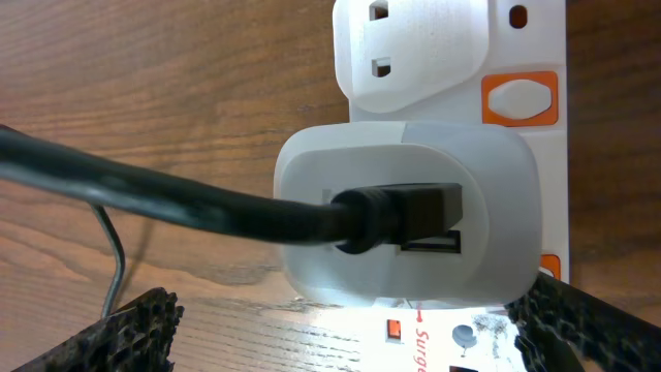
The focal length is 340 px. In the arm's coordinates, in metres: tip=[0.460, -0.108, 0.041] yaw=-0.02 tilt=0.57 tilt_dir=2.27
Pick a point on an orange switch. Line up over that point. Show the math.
Orange switch: at (518, 99)
Where the gripper would land: (326, 307)
Offset right in the image ≈ 0.050 m
Offset up in the image ≈ 0.060 m
Image right, in the arm's axes = (cos(yaw), sin(yaw)) = (cos(-0.02), sin(-0.02)) = (1.000, -0.020)
Image up, in the arm's axes = (-sin(yaw), cos(yaw)) = (0.020, 1.000)
Move = offset right · image right + offset up · image up = 0.050 · (1.000, -0.020) + 0.060 · (0.020, 1.000) = (0.051, 0.059) m
Goal = tip + move = (0.460, -0.108) + (0.051, 0.059) = (0.511, -0.049) m
Length of the move = √(0.051² + 0.059²) = 0.078 m
Lined up before the move (within 0.02 m)? 0.078 ≥ 0.02, so no
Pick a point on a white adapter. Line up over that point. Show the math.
White adapter: at (498, 222)
Where the gripper would land: (326, 307)
Offset right in the image ≈ 0.042 m
Offset up in the image ≈ 0.028 m
Image right, in the arm's axes = (cos(yaw), sin(yaw)) = (cos(-0.02), sin(-0.02)) = (1.000, -0.020)
Image up, in the arm's axes = (-sin(yaw), cos(yaw)) = (0.020, 1.000)
Move = offset right · image right + offset up · image up = 0.042 · (1.000, -0.020) + 0.028 · (0.020, 1.000) = (0.043, 0.027) m
Goal = tip + move = (0.460, -0.108) + (0.043, 0.027) = (0.503, -0.081) m
Length of the move = √(0.043² + 0.027²) = 0.051 m
Lined up before the move (within 0.02 m)? 0.051 ≥ 0.02, so no
